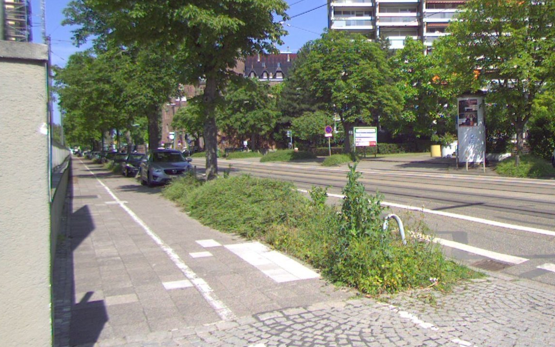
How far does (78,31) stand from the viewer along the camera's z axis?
81.3 ft

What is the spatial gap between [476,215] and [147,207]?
7.76 metres

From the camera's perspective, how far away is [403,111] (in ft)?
153

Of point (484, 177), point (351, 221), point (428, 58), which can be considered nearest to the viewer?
point (351, 221)

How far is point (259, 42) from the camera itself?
13.9 metres

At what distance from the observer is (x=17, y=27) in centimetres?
7502

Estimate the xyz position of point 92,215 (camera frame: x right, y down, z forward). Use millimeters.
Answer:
(-3992, 864, 11221)

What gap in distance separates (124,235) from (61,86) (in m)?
19.9

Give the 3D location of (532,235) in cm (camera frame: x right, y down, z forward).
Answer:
(422, 100, 735)

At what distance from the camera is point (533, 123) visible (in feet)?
87.8

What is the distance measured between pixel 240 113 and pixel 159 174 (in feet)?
151

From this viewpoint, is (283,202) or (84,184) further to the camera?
(84,184)

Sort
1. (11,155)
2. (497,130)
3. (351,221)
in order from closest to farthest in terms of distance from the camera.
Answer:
(11,155)
(351,221)
(497,130)

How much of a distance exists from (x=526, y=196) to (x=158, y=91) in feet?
55.4

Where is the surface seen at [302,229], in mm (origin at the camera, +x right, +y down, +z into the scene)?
(429, 894, 7997)

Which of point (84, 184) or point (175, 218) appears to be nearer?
point (175, 218)

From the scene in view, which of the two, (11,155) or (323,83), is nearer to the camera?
(11,155)

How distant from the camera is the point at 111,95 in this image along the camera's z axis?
2776 centimetres

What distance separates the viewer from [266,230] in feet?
26.4

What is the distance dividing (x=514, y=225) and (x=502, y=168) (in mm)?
13968

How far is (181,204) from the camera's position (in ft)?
40.2

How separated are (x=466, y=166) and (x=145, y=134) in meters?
17.5

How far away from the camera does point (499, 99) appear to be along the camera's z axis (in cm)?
2837
